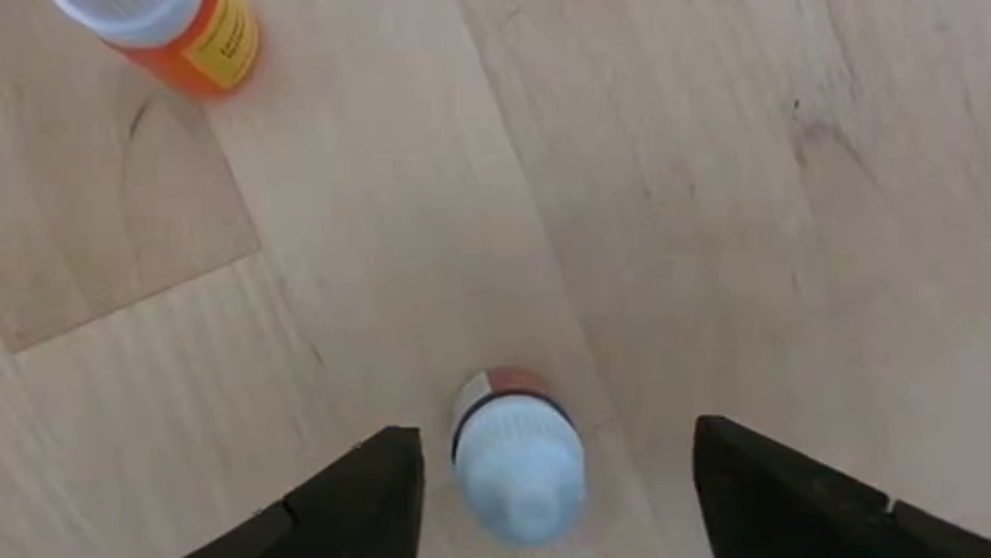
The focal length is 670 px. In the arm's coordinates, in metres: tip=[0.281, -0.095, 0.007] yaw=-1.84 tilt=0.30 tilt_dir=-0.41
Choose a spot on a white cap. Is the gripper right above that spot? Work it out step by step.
White cap: pixel (519, 459)
Spot straight below the gripper: (561, 440)
Gap right in the picture ≈ -0.009 m
Gap up in the picture ≈ 0.004 m
Picture right, in the arm's axes = (cos(yaw), sin(yaw)) = (cos(-1.84), sin(-1.84)) = (-0.266, -0.964)
Picture up, in the arm's axes = (-sin(yaw), cos(yaw)) = (0.964, -0.266)
Move = gap right × picture right + gap up × picture up = -0.009 × (-0.266, -0.964) + 0.004 × (0.964, -0.266) = (0.006, 0.008) m
Goal = tip + move = (0.281, -0.095) + (0.006, 0.008) = (0.287, -0.087) m
Distance to move = √(0.006² + 0.008²) = 0.010 m
Lined up (within 0.02 m)? 0.010 < 0.02, so yes
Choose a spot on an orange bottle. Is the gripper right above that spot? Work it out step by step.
Orange bottle: pixel (142, 1)
Spot straight below the gripper: (561, 440)
Gap right in the picture ≈ -0.053 m
Gap up in the picture ≈ 0.058 m
Picture right, in the arm's axes = (cos(yaw), sin(yaw)) = (cos(-1.84), sin(-1.84)) = (-0.266, -0.964)
Picture up, in the arm's axes = (-sin(yaw), cos(yaw)) = (0.964, -0.266)
Move = gap right × picture right + gap up × picture up = -0.053 × (-0.266, -0.964) + 0.058 × (0.964, -0.266) = (0.070, 0.036) m
Goal = tip + move = (0.281, -0.095) + (0.070, 0.036) = (0.351, -0.059) m
Distance to move = √(0.070² + 0.036²) = 0.079 m
Lined up (within 0.02 m)? 0.079 ≥ 0.02, so no
